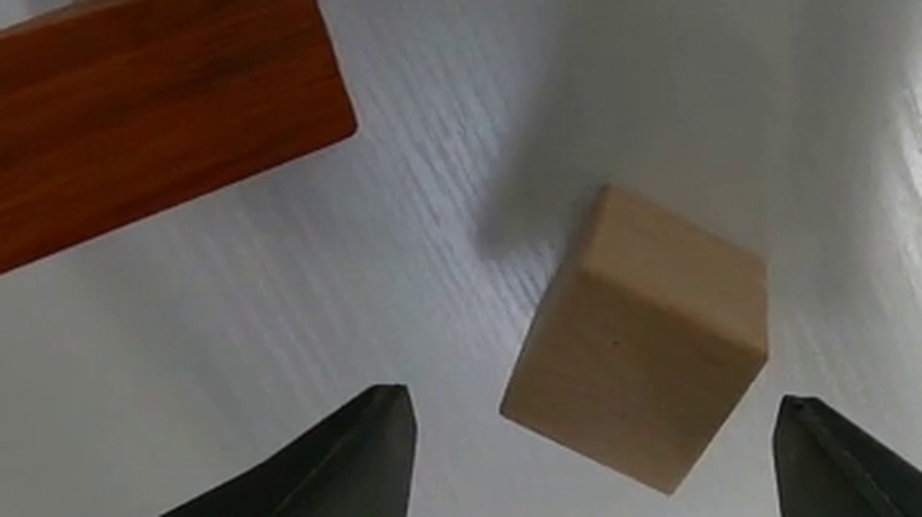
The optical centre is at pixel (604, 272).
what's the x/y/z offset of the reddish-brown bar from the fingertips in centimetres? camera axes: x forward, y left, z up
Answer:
(-0.9, 6.6, 4.4)
